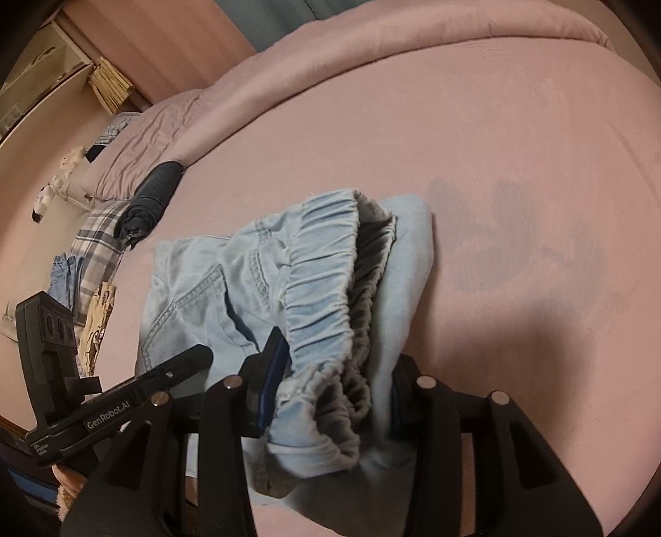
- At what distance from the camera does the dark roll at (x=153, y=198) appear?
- Roughly 49.3 centimeters.
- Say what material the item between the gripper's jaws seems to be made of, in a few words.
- Light blue denim fabric
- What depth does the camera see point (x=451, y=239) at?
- Looks like 13.8 centimeters.
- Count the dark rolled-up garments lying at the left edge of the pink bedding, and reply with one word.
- One
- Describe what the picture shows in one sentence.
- A black gripper holds a folded pair of light blue jeans with a gathered elastic waistband on a bed with pink bedding, with other folded and rolled fabric items off to the left.
